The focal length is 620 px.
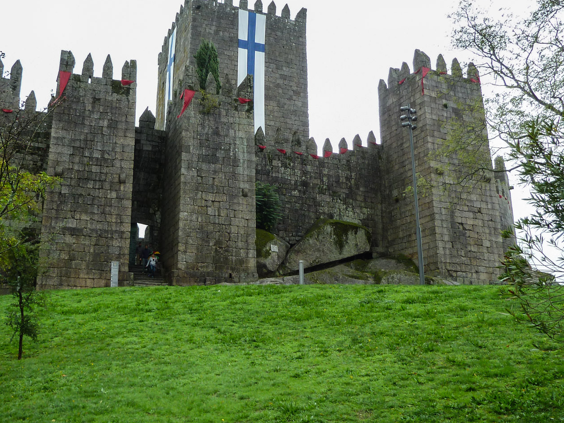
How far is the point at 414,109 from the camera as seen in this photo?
81.5 feet

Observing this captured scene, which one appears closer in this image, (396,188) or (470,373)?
(470,373)

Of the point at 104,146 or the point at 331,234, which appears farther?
the point at 331,234

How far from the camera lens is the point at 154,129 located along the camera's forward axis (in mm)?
23584

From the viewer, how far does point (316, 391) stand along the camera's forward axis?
9855 millimetres

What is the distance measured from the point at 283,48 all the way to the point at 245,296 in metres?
24.1

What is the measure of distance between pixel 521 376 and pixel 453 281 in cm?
1249

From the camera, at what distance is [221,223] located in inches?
822

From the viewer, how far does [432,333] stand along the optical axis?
12504 millimetres

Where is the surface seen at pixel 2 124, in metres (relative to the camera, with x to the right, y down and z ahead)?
(-9.61, -2.99, 20.52)

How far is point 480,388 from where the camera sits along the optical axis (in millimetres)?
9524

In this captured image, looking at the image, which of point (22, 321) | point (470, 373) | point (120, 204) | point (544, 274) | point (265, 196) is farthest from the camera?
point (265, 196)

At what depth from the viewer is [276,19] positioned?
124 feet

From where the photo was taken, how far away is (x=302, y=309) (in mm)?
15058

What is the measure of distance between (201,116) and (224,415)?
1424 centimetres

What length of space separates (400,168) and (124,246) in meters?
12.0

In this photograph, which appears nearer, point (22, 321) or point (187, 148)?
point (22, 321)

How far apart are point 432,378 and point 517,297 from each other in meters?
2.24

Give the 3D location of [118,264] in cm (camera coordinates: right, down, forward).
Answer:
(-518, 167, 1926)

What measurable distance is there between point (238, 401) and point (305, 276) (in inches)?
494

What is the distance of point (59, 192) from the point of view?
19.3 m

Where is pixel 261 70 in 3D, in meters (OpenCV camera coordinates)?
(-1.23, -8.24, 36.15)

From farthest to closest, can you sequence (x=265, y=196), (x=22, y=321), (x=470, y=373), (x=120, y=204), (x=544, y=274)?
(x=265, y=196), (x=120, y=204), (x=22, y=321), (x=470, y=373), (x=544, y=274)
